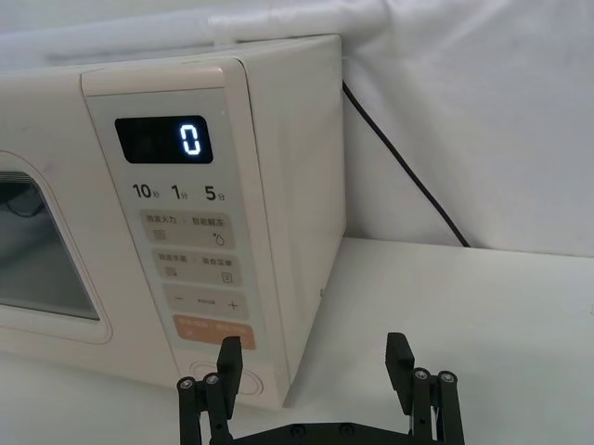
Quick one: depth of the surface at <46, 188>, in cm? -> about 22.3 centimetres
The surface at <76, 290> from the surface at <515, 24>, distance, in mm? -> about 442 millimetres
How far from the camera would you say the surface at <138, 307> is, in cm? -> about 25.4 centimetres
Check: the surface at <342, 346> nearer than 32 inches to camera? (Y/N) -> Y
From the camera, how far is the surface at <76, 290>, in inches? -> about 10.8 inches
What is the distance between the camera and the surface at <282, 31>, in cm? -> about 40.1 centimetres
